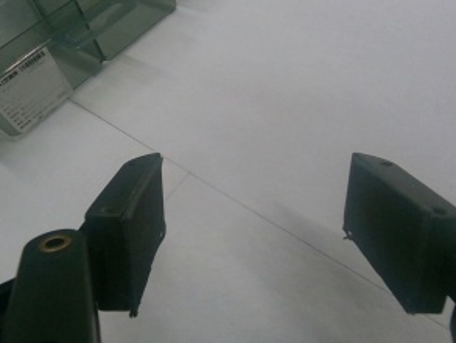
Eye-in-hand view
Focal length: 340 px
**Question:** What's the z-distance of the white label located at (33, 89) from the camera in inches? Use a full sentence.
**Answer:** The z-distance from the camera to the white label located at (33, 89) is 6.4 in.

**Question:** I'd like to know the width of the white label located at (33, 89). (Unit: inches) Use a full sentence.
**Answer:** In reality, the white label located at (33, 89) is 1.3 in wide.

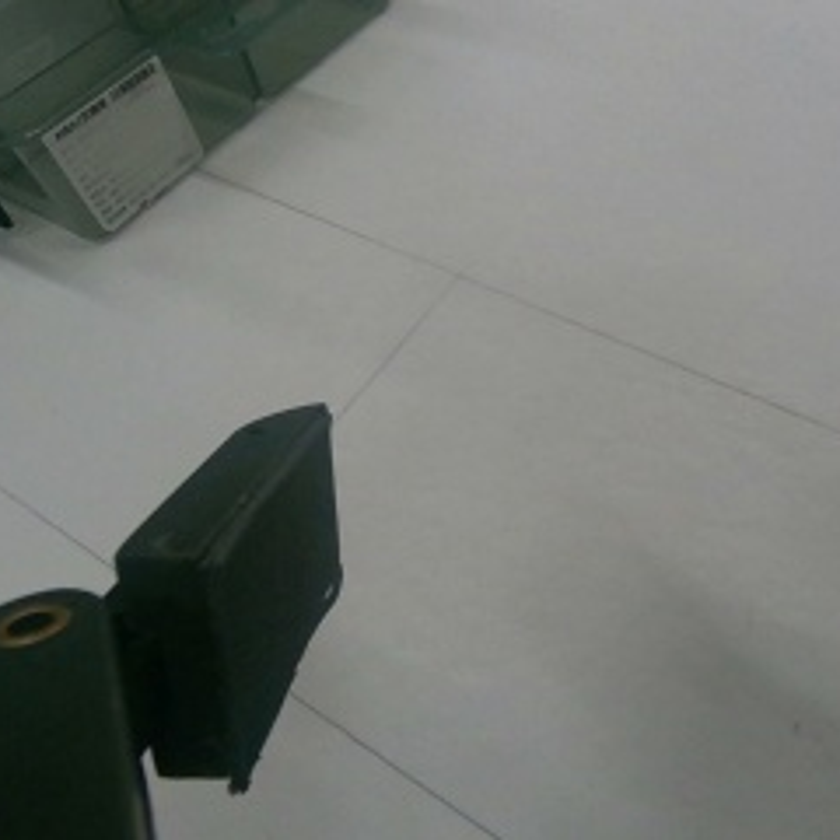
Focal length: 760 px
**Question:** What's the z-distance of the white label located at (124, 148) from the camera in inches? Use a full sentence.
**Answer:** The z-distance from the camera to the white label located at (124, 148) is 7.2 in.

